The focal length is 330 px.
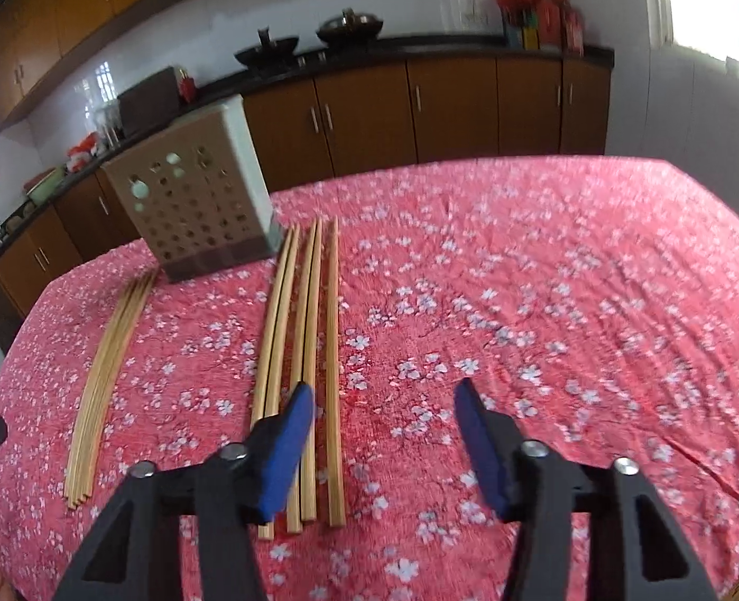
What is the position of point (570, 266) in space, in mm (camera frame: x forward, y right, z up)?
(219, 156, 27)

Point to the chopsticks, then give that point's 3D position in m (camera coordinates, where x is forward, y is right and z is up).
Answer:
(312, 343), at (0.203, -0.036, -0.027)

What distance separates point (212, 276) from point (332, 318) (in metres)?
0.153

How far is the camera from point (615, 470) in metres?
0.057

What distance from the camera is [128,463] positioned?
6.04 inches

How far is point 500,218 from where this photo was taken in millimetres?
283

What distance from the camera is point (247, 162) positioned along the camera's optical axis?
0.792 ft

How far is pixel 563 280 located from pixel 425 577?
0.692ft

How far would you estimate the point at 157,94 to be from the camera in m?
1.295

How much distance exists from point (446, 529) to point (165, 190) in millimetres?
307

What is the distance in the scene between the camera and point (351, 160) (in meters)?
1.348

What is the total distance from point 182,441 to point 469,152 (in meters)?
1.566

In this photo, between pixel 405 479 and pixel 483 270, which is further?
pixel 483 270

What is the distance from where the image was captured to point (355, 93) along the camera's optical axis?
1143 mm

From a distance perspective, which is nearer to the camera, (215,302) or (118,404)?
(118,404)

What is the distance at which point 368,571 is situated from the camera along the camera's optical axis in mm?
106

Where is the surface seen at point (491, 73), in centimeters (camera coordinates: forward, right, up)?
(111.8, 52.6, 101.1)

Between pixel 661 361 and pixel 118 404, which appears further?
pixel 118 404
